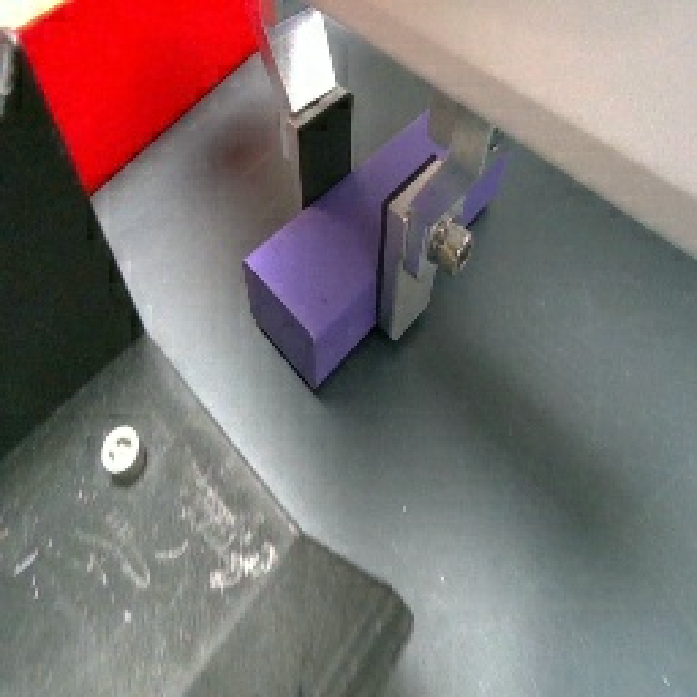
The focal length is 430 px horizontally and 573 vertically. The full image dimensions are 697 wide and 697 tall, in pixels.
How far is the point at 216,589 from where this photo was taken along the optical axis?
0.103 meters

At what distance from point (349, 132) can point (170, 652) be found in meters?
0.128

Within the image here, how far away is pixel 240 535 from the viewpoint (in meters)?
0.108

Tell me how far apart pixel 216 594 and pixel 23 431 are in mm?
65

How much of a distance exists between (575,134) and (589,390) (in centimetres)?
9.4

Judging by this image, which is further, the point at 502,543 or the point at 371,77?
the point at 371,77

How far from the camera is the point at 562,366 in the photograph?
5.59 inches

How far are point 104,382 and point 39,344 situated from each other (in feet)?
0.068

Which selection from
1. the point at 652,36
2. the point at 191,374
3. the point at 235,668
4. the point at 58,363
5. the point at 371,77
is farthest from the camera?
the point at 371,77

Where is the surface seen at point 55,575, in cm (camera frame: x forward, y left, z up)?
(10.3, 7.0, -4.2)

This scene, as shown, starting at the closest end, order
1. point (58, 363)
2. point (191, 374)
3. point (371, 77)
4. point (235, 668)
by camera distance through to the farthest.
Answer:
point (235, 668), point (58, 363), point (191, 374), point (371, 77)

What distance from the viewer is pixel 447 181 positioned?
109mm

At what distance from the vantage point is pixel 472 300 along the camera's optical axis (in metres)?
0.153

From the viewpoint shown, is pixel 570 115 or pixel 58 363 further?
pixel 58 363

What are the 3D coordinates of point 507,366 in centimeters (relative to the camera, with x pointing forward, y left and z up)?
(14.1, -5.6, -0.4)

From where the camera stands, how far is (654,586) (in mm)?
112

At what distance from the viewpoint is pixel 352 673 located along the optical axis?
0.231 ft

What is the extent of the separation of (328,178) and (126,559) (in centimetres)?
10.9

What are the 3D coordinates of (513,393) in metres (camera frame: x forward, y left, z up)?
(0.137, -0.056, -0.011)

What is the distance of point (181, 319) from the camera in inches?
5.73

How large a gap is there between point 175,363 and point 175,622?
61 mm

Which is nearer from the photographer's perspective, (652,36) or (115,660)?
(652,36)

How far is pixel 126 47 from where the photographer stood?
0.162 meters
